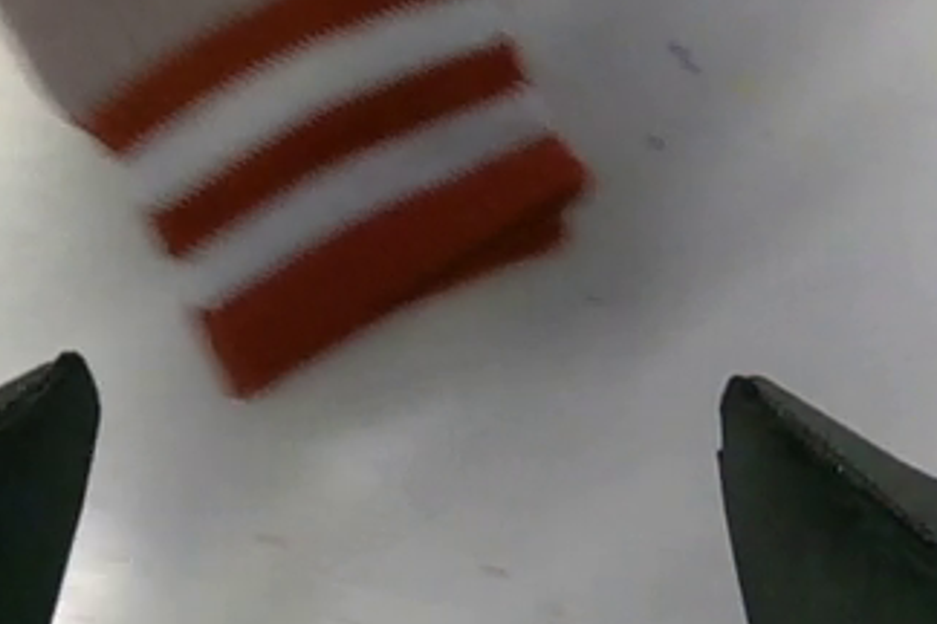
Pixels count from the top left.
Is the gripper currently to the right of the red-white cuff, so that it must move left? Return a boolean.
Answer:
true
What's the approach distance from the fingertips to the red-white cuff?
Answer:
about 5.7 centimetres
